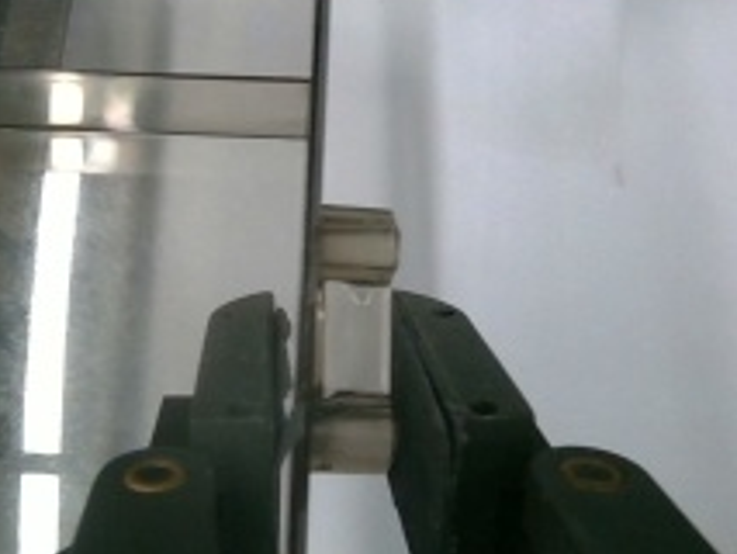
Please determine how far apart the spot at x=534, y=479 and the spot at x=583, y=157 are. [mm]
140 mm

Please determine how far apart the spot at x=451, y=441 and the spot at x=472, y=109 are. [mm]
139 mm

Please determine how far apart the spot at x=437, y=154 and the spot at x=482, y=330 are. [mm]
47 mm

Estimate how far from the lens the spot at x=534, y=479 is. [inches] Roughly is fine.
3 in

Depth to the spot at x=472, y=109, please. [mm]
202 mm

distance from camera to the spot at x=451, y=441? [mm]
77 mm

